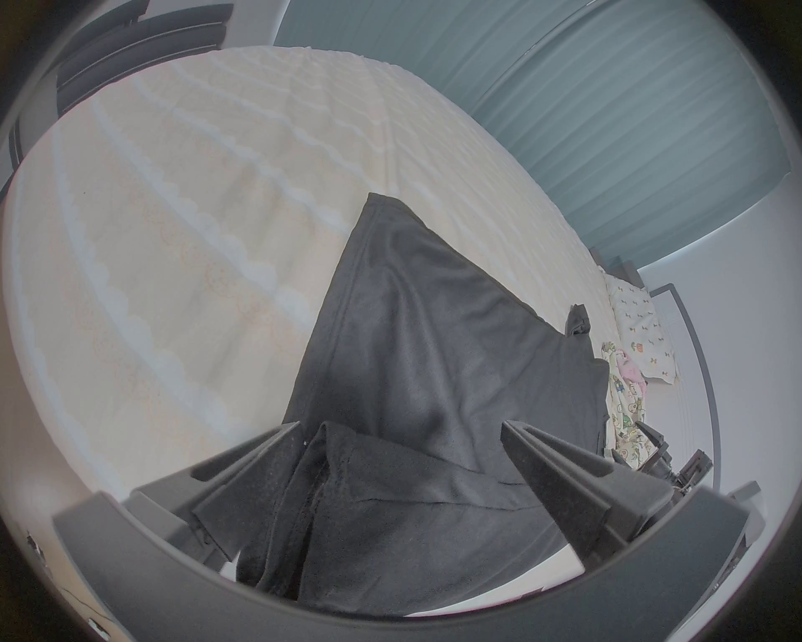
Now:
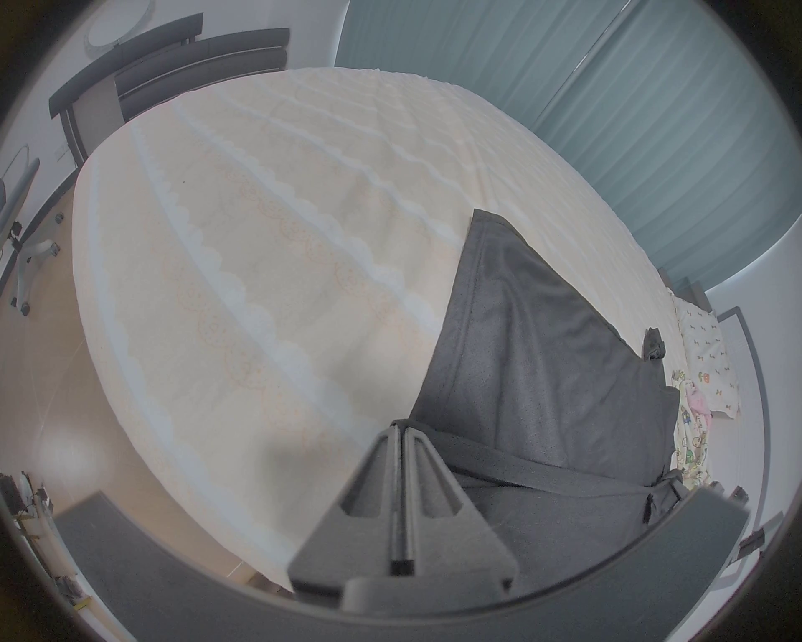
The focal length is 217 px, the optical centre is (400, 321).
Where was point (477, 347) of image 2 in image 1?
[354, 340]
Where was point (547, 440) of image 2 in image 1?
[445, 427]
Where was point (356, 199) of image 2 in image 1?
[239, 193]
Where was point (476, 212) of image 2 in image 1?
[371, 196]
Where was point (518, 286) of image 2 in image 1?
[410, 271]
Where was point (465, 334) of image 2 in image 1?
[341, 326]
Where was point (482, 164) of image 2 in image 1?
[394, 146]
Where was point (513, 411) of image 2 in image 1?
[399, 402]
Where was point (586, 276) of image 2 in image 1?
[501, 257]
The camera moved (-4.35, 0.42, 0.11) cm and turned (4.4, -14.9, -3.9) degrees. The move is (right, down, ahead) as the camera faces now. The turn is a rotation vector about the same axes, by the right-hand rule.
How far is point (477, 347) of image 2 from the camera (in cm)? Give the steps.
In image 1: (354, 340)
Lens distortion: small
With the camera's turn undone = (354, 340) rotated by (-4.4, 14.9, 3.9) degrees = (409, 355)
Shift in x = 409 - 477 = -68 px
Pixels from centre = 409 - 400 = 9 px
Depth = (focal length * move right - pixels from centre * move ahead) / shift = (217 * (-4.35) - 9 * 0.11) / (-68) = (-943.95 - 0.99) / (-68) = -944.94 / (-68) = 13.9 cm
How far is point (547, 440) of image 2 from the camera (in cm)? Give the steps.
In image 1: (445, 427)
Lens distortion: too large to triangulate
Depth ≈ 12.4 cm
